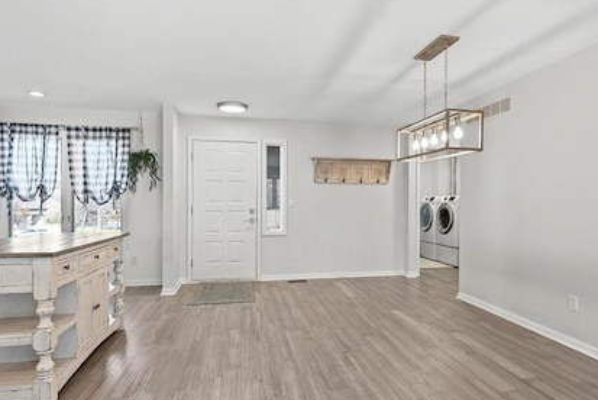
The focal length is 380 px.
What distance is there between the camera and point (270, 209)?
5779mm

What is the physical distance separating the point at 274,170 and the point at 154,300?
7.93 ft

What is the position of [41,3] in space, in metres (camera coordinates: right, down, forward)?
(-1.58, -1.21, 2.41)

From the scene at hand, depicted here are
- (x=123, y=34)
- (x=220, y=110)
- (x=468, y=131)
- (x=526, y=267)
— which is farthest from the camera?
(x=220, y=110)

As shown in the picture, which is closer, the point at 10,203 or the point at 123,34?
the point at 123,34

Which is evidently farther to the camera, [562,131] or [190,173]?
[190,173]

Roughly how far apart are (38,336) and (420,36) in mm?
3102

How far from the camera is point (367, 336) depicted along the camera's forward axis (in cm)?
330

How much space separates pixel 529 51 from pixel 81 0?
3.22 meters

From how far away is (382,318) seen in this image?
382 centimetres

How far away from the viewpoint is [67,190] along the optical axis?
17.7ft

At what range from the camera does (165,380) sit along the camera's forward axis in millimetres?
2591

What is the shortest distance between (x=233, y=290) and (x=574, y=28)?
14.6 ft

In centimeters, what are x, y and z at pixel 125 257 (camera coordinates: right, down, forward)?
(-240, 79, 545)

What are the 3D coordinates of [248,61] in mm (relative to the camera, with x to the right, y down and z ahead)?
(-428, -1209, 3310)

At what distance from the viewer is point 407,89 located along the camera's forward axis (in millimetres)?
4033

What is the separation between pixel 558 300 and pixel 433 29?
8.15 ft

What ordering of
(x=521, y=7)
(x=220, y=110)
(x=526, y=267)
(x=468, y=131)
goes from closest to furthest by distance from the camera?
(x=521, y=7) < (x=526, y=267) < (x=468, y=131) < (x=220, y=110)

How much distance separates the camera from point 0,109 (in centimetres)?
520

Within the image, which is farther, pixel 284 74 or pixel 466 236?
pixel 466 236

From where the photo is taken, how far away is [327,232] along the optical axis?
5833 mm

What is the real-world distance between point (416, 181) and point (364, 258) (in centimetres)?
149

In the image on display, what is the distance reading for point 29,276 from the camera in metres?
2.26
